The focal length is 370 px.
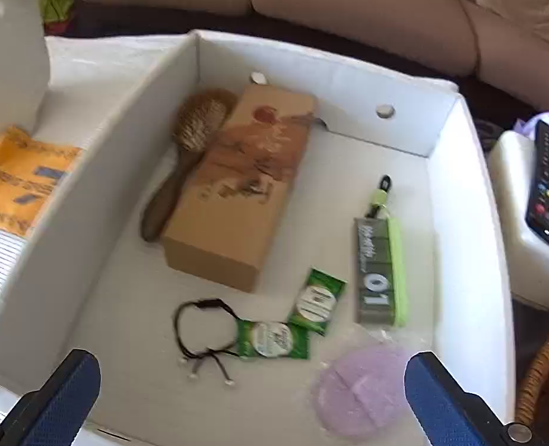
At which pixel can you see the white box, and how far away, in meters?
[461, 151], 0.340 meters

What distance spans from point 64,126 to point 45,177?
106mm

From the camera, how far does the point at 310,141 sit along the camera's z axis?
1.397 ft

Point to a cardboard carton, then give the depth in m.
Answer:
(235,186), 0.309 m

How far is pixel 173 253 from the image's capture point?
0.295 metres

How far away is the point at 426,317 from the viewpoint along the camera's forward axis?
313 mm

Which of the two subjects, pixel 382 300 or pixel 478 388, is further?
pixel 382 300

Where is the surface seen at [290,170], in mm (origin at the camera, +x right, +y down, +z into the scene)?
(15, -48, 329)

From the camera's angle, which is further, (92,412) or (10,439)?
(92,412)

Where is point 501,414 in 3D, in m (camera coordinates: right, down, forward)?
(0.143, 0.113, 0.171)

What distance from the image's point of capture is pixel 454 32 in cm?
80.9

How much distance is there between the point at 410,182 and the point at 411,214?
0.047 m

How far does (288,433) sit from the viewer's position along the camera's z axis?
24.4 cm

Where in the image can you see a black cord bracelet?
[206, 335]

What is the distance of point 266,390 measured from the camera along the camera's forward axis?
262mm

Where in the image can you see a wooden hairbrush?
[188, 139]

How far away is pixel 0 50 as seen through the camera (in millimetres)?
319

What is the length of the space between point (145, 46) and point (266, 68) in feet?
0.911

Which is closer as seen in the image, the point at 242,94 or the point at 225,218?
the point at 225,218

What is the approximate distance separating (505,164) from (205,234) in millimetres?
316

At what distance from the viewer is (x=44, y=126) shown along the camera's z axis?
41.3 centimetres
